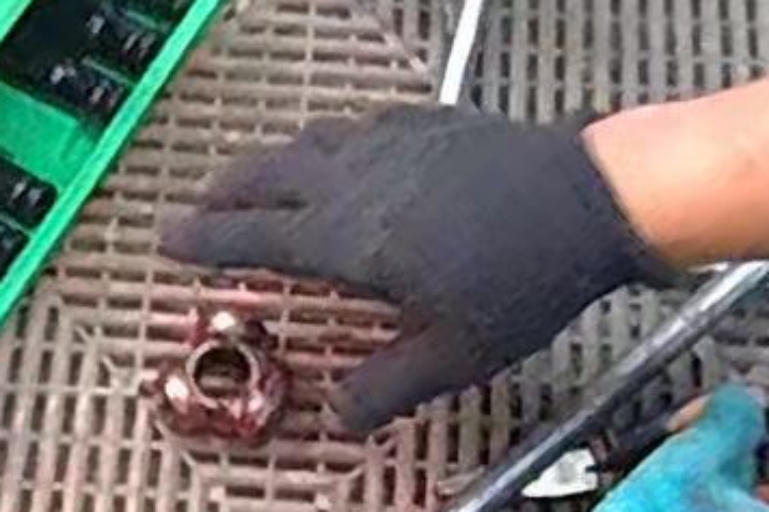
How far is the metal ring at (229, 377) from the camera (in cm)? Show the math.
Opposite edges: (222, 306), (223, 445)
Actual size ~ 5.8 cm
Size in pixels = sqrt((223 - 222)**2 + (445 - 306)**2) = 139 px
Focal length ~ 1340 px
Distance from the camera = focal length * actual size / size in pixels = 1340 * 5.8 / 139 = 55.9 cm
